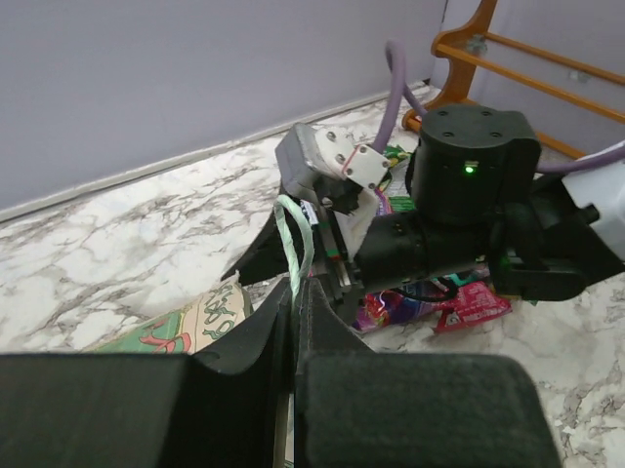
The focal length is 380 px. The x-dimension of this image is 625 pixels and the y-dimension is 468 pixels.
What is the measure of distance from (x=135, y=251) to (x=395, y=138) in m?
0.508

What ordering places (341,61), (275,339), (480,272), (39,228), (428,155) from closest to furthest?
(275,339), (428,155), (480,272), (39,228), (341,61)

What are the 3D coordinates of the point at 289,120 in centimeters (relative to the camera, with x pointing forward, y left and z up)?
(79.1, 5.5, 24.6)

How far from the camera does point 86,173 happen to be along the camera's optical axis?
619 millimetres

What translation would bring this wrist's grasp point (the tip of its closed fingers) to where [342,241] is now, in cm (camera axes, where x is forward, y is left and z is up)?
(8.9, -2.3, 1.7)

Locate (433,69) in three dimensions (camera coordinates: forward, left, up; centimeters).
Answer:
(95.6, -29.4, 42.7)

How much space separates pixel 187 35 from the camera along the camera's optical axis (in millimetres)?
579

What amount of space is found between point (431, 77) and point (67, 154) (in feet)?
2.706

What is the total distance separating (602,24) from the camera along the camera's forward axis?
62.8cm

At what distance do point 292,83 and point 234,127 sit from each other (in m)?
0.142

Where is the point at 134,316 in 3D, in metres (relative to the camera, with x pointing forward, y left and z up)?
(0.447, 0.214, -0.091)

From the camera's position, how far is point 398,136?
74.9 centimetres

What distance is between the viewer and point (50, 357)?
0.110 ft

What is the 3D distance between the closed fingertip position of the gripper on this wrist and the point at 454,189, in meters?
0.133

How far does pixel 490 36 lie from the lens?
2.329 ft

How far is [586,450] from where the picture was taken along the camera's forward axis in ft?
1.170

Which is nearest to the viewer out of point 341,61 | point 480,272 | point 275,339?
point 275,339

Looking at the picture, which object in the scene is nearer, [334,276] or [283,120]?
[334,276]

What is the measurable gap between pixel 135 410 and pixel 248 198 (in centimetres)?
58.8

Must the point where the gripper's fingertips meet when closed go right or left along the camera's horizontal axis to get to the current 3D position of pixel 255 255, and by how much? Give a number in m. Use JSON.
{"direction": "left", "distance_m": 0.041}

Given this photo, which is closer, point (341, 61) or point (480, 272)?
point (480, 272)

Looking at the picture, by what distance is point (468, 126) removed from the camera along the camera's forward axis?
0.228 m

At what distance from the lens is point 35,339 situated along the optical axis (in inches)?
16.65

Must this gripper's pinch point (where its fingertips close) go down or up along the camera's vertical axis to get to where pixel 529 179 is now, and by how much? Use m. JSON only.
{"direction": "up", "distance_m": 0.055}

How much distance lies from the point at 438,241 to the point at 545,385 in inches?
10.18

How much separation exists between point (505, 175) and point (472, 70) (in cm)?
64.2
